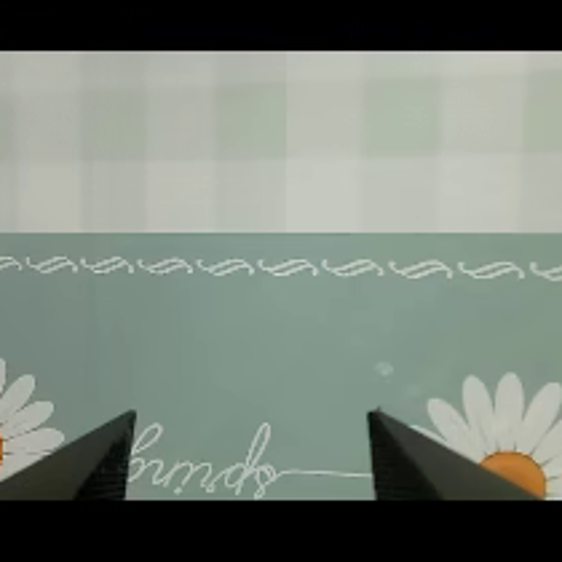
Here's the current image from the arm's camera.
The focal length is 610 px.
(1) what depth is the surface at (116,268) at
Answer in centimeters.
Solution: The surface at (116,268) sits about 34.7 cm away.
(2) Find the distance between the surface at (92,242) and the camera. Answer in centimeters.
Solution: Looks like 34.8 cm.
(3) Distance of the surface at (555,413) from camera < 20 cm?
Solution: No
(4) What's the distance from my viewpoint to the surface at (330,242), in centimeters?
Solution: 33.4 cm from the camera.
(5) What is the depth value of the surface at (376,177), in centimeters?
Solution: Depth: 32.9 cm.
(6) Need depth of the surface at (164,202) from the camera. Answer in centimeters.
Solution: Looks like 34.2 cm.
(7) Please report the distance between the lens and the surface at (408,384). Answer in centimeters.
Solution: I'd say 33.3 cm.
